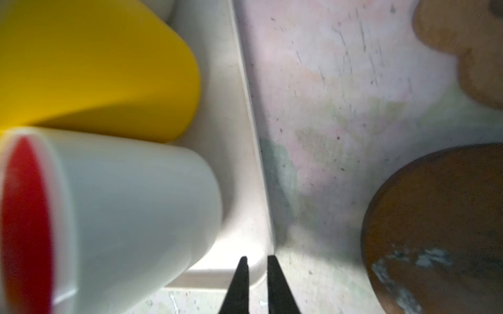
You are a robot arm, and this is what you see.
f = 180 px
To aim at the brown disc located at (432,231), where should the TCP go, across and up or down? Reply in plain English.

Translate 3.6 inches to the right and 0.7 inches up.

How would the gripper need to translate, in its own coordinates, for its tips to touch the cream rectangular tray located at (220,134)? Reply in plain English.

1.1 inches to the left, 1.7 inches up and 2.9 inches forward to reach the cream rectangular tray.

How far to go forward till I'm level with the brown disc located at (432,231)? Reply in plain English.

0.2 inches from the fingertips.

